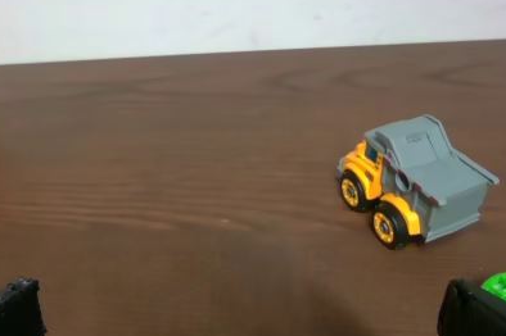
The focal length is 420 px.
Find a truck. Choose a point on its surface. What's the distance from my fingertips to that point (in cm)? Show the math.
Where the fingertips would meet: pixel (229, 302), depth ~ 9.5 cm
Truck: pixel (412, 181), depth ~ 26.6 cm
Forward = object depth - fingertip depth = 26.6 - 9.5 = 17.1 cm
Right of the fingertips ~ 11.5 cm
Down from the fingertips ~ -1.7 cm
Straight-line distance = sqrt(forward**2 + right**2 + down**2) = sqrt(17.1**2 + 11.5**2 + (-1.7)**2) = 20.7 cm
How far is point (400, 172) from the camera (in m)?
0.27
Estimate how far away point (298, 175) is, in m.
0.38
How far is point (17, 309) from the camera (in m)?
0.09
